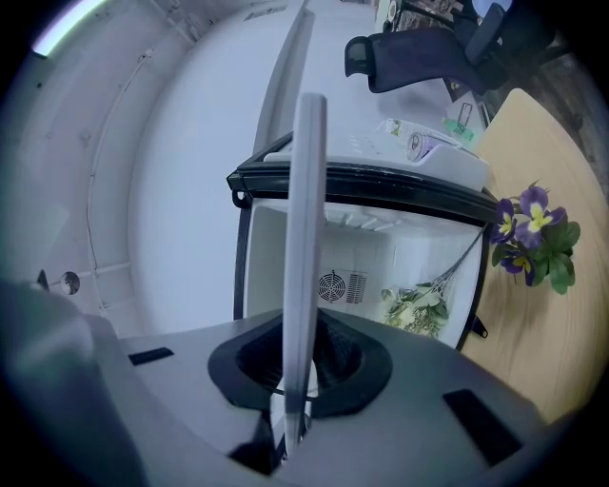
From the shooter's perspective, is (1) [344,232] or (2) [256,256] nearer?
(2) [256,256]

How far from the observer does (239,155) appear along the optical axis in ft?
2.223

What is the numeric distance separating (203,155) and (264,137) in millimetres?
403

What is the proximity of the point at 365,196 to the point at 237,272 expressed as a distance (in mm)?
234

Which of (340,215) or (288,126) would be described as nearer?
(340,215)

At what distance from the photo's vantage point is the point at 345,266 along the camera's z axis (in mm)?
382

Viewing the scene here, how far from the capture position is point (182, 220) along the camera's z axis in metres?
0.764

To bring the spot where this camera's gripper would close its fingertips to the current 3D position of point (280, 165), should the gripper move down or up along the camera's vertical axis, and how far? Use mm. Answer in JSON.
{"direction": "up", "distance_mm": 152}

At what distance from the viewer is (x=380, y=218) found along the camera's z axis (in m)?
0.209

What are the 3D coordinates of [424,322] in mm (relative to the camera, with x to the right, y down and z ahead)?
(236, 164, 209)

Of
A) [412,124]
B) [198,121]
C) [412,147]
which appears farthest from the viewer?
[198,121]

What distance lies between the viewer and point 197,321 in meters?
0.802

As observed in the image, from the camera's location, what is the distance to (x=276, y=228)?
279 millimetres

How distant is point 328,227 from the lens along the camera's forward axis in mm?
390

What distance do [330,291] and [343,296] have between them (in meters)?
0.039

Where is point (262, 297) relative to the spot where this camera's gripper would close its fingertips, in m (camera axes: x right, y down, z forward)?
(-0.075, 0.060, 0.157)

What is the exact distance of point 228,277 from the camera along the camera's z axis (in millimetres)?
731

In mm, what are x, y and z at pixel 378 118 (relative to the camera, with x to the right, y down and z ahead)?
(411, -672, 604)

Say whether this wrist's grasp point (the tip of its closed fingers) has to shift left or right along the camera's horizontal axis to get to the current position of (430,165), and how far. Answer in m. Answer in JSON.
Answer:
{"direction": "right", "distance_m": 0.175}

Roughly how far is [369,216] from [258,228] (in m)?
0.182

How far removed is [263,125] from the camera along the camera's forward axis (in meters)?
0.680

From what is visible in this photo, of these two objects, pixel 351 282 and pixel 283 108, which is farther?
pixel 283 108

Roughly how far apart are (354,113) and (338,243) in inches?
30.15

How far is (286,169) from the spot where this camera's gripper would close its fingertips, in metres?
0.159

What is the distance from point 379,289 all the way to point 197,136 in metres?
1.302

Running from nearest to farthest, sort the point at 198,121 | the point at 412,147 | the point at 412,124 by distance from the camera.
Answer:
the point at 412,147, the point at 412,124, the point at 198,121

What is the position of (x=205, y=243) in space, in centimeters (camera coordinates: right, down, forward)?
(-57.7, 2.6, 74.4)
